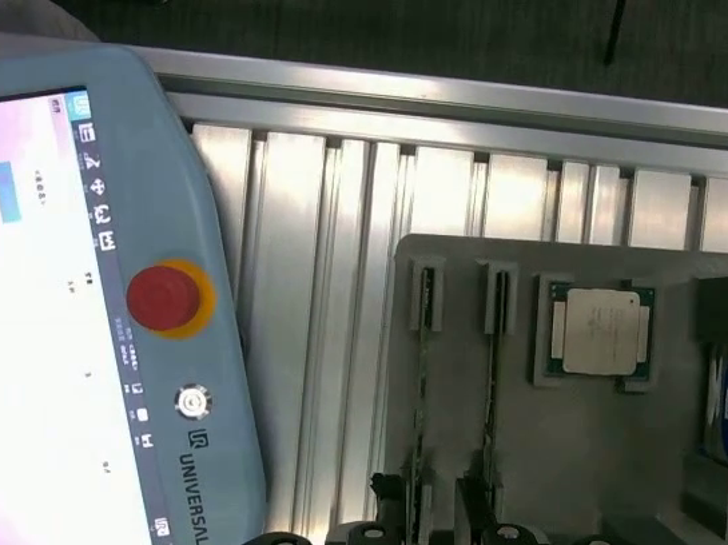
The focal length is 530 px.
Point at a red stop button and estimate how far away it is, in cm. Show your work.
Pixel: (162, 297)
Endpoints: (163, 266), (163, 330)
Apparent size = 330 - 266 = 64 px
Actual size ≈ 2.8 cm
Depth = focal length × actual size / apparent size = 530 × 2.8 / 64 = 23.2 cm
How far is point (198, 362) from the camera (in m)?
0.25
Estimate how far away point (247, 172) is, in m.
0.28
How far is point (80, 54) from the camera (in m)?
0.24
